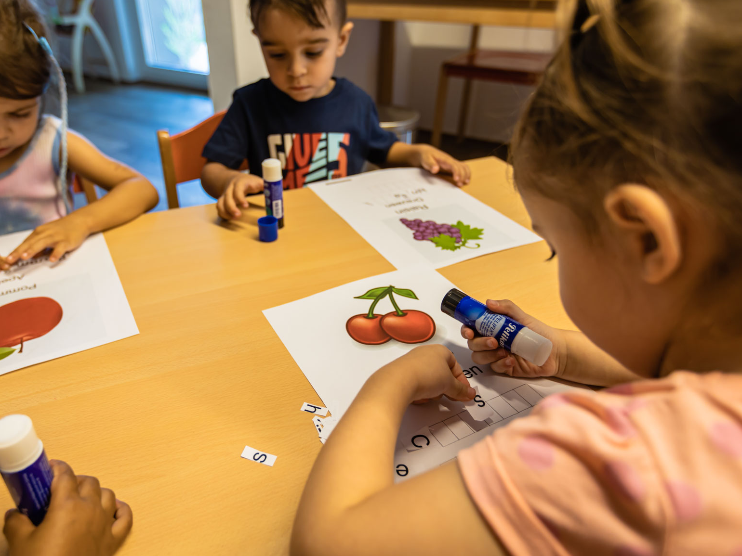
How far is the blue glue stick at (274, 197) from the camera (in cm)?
75.6
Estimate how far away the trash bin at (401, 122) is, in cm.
192.3
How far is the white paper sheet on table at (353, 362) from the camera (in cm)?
50.9
